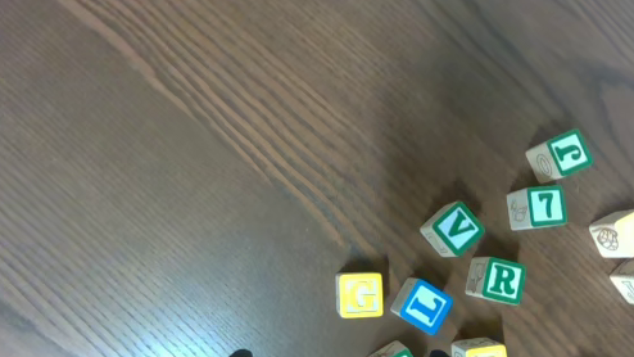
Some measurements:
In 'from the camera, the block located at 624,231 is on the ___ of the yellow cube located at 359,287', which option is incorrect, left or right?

left

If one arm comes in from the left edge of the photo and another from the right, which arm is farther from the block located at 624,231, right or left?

left

